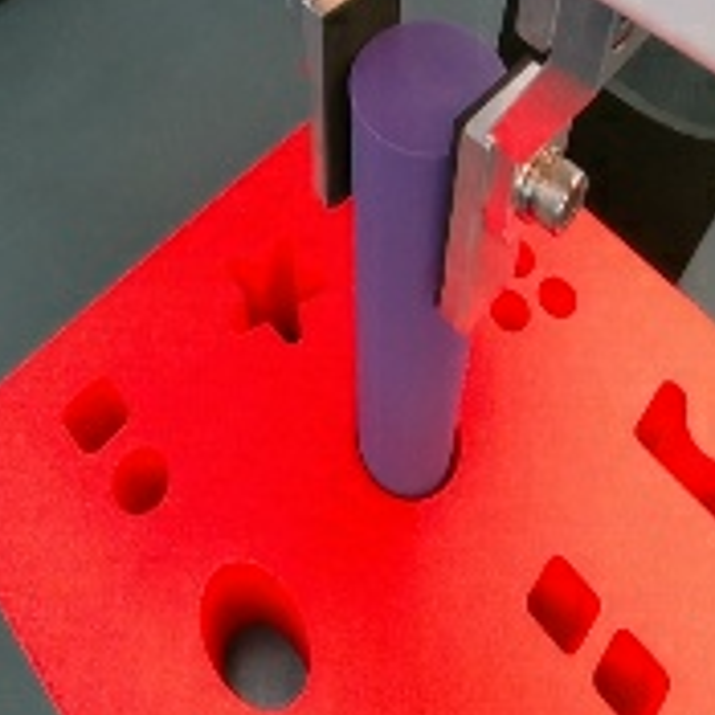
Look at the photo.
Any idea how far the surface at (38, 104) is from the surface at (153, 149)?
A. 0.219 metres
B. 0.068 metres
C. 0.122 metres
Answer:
B. 0.068 metres
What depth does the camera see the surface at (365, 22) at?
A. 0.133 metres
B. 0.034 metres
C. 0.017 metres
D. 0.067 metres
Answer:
A. 0.133 metres
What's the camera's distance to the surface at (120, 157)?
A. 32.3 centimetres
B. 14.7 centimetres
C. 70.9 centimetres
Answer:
A. 32.3 centimetres
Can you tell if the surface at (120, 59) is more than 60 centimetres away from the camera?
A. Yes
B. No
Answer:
B. No
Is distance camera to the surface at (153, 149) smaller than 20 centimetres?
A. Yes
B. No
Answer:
B. No
